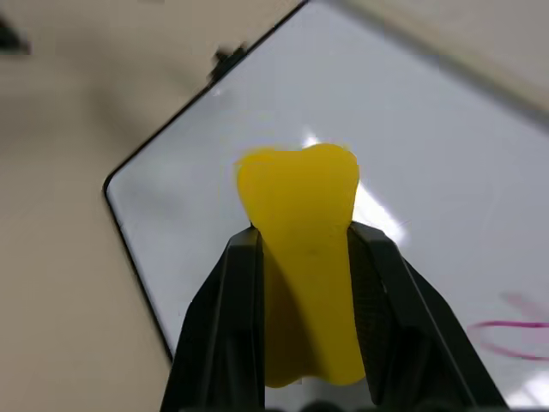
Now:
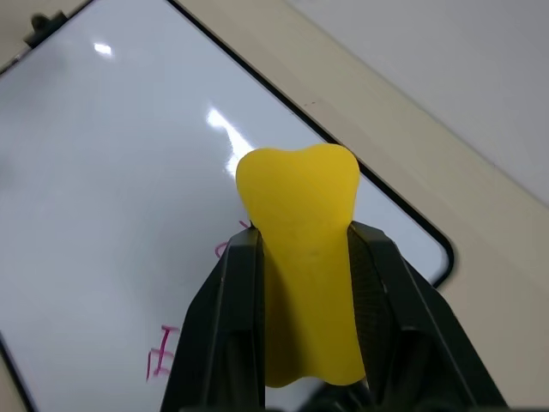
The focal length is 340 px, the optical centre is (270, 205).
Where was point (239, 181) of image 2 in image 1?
moved
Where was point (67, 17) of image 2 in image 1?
[245, 52]
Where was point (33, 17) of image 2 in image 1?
[217, 54]
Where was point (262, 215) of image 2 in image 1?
moved
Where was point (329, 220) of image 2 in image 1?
moved
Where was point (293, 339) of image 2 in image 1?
moved
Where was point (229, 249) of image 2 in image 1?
on the gripper
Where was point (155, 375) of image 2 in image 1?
out of view
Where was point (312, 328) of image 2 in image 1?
moved
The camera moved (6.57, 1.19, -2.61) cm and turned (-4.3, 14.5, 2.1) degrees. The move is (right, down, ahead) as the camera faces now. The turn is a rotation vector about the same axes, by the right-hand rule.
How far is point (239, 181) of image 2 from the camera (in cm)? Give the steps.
In image 1: it moved, so can't triangulate
Depth by eye ≈ 9.9 cm
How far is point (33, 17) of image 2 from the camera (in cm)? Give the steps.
In image 1: (217, 54)
Lens distortion: small
With the camera's turn undone = (217, 54) rotated by (4.3, -14.5, -2.1) degrees = (112, 12)
Shift in x = 112 - 33 = 79 px
Pixels from centre = 112 - 270 = -158 px
Depth = (focal length * move right - pixels from centre * move ahead) / shift = (340 * 6.57 - (-158) * (-2.61)) / 79 = (2233.8 - 412.38) / 79 = 1821.42 / 79 = 23.1 cm
